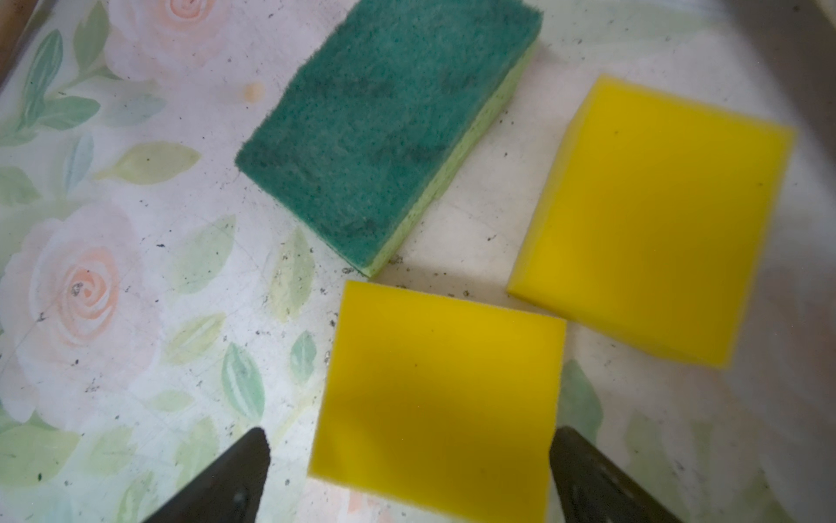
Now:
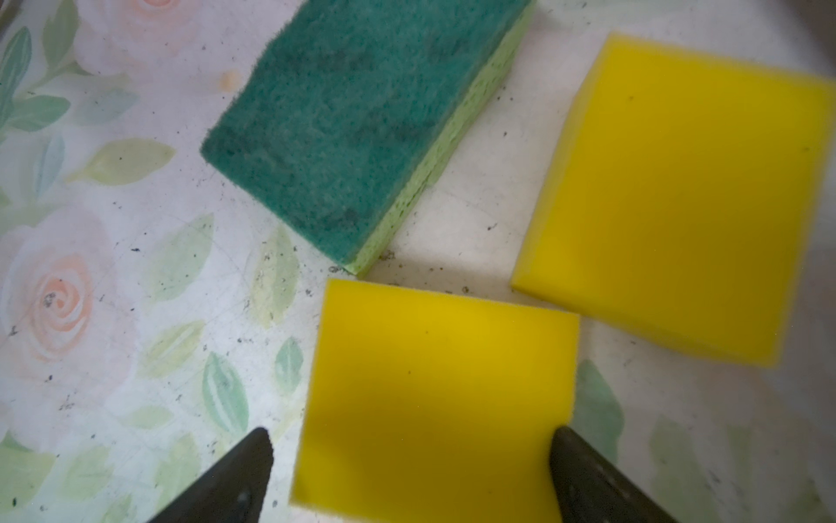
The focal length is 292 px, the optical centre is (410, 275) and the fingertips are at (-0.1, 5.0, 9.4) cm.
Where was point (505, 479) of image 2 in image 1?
[499, 460]
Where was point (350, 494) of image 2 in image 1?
[365, 471]
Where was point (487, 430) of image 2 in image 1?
[483, 418]
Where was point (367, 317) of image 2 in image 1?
[380, 315]
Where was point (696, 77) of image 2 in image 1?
[672, 118]
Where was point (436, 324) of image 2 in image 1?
[440, 323]
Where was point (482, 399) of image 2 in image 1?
[480, 391]
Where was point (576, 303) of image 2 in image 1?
[565, 308]
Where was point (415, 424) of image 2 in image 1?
[421, 411]
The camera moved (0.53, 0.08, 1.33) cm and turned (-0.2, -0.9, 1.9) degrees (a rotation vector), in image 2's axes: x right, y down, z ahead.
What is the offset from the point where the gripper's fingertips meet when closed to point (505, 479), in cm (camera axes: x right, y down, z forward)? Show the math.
Same point in image 1: (499, 460)
Lens distortion: small
Corrected for the turn = (499, 460) rotated by (0.2, 0.9, -1.9) degrees = (510, 456)
Shift in y = 456 - 479 = -23 px
Pixels from centre = 456 - 275 = 181 px
Depth = (focal length × move down - pixels from centre × move ahead) / shift = (292 × 0.08 - 181 × 1.33) / (-23) = (23.36 - 240.73) / (-23) = -217.37 / (-23) = 9.5 cm
Right of the camera ≈ 3.1 cm
Down from the camera ≈ 6.1 cm
Offset = (right, down, depth) - fingertips = (3.1, 6.1, 9.5) - (-0.1, 5.0, 9.4) = (3.2, 1.1, 0.1) cm
Is that point where the fingertips would close? maybe
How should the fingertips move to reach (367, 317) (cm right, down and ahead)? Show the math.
Same point in image 1: (380, 315)
Lens distortion: small
Corrected for the turn = (380, 315) rotated by (0.2, 0.9, -1.9) degrees = (386, 315)
Shift in x = 386 - 367 = 19 px
Pixels from centre = 386 - 410 = -24 px
Depth = (focal length × move right - pixels from centre × move ahead) / shift = (292 × 0.53 - (-24) × 1.33) / 19 = (154.76 - (-31.92)) / 19 = 186.68 / 19 = 9.8 cm
Right of the camera = (x - centre x) × depth / focal length = (367 - 410) × 9.8 / 292 = -1.4 cm
Down from the camera = (y - centre y) × depth / focal length = (317 - 275) × 9.8 / 292 = 1.4 cm
Offset = (right, down, depth) - fingertips = (-1.4, 1.4, 9.8) - (-0.1, 5.0, 9.4) = (-1.3, -3.6, 0.4) cm
Is that point where the fingertips would close? no
